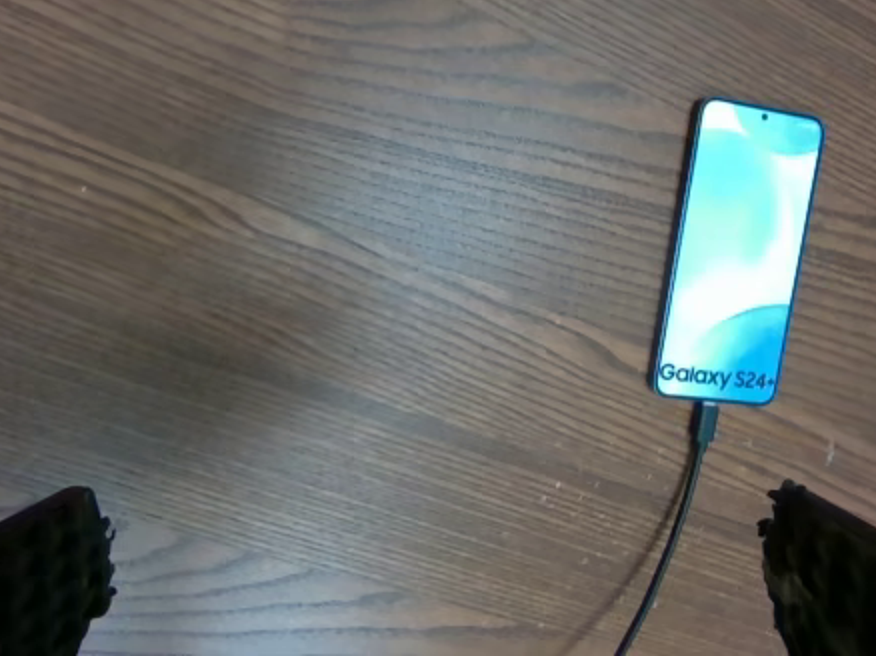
distance, fingertips to the phone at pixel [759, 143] = 32.1 centimeters
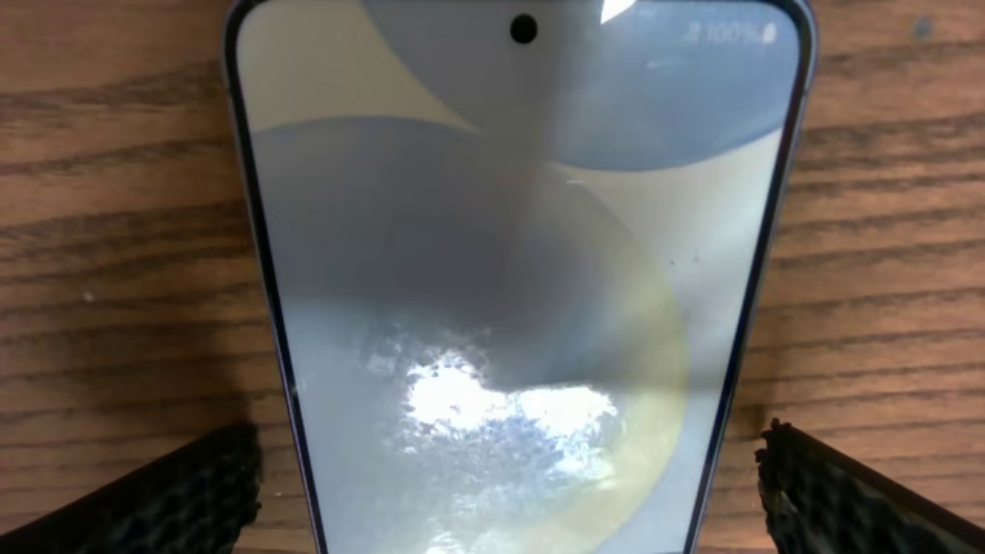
distance, fingertips to the phone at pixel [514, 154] = 5.7 centimeters
